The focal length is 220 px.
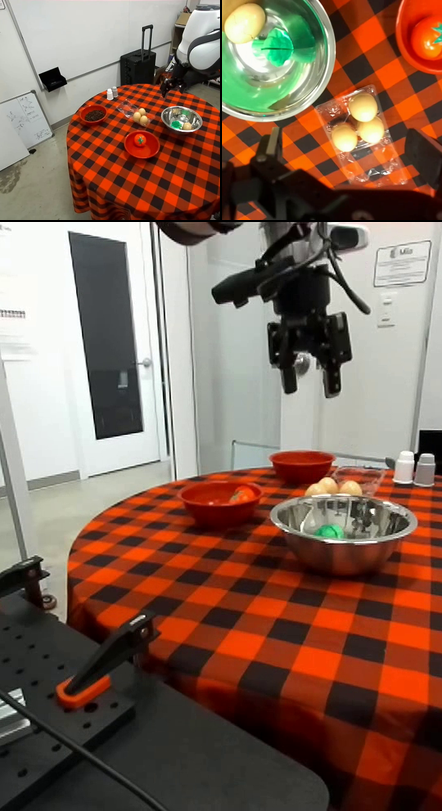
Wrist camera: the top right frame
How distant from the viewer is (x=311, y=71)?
1.063 ft

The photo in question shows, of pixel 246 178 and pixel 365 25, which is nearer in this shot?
pixel 246 178

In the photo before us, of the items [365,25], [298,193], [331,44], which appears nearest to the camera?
[298,193]

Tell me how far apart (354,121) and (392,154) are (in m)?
0.148

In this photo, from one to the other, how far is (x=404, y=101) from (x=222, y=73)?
12.48 inches

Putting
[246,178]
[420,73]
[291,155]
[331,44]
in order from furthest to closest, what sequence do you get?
[291,155] → [420,73] → [331,44] → [246,178]

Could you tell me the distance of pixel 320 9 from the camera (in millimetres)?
262

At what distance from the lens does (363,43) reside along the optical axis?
0.365m

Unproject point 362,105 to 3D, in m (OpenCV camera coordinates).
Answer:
(0.046, -0.008, 0.360)

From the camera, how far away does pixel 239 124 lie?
41.3cm

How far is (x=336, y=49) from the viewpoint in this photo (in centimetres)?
36.4

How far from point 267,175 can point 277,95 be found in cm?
25.9

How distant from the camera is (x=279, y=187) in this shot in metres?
0.092

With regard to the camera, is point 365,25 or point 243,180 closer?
point 243,180

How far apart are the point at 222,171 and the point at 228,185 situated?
0.40 inches

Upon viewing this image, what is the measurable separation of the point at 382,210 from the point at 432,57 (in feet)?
0.984

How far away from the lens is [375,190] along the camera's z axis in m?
0.100

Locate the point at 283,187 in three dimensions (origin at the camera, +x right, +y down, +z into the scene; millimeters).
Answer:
(-20, 32, 90)

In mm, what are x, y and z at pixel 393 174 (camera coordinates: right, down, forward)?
(135, 146, 526)

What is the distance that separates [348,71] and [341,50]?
0.038 meters

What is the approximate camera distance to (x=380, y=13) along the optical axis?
0.345 meters

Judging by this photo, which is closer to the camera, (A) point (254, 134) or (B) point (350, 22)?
(B) point (350, 22)

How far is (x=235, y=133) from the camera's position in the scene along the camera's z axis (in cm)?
42.4
